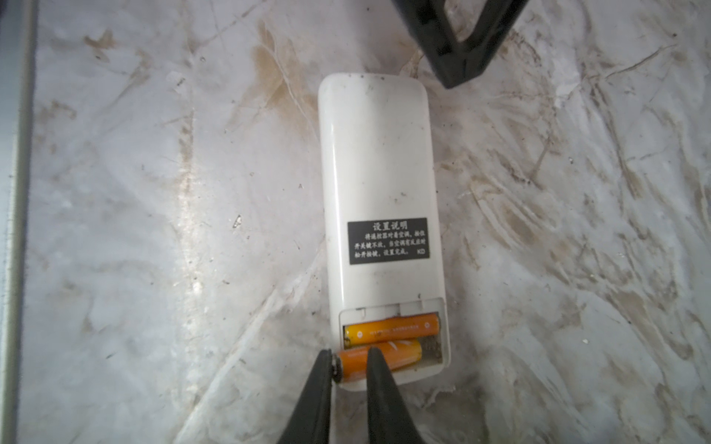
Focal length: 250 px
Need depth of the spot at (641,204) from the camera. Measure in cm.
16.9cm
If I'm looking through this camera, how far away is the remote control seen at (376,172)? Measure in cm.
11.4cm
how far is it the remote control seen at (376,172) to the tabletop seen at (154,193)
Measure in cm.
10.0cm
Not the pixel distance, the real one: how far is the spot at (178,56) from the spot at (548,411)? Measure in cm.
25.7cm
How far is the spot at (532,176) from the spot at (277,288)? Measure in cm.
16.0cm
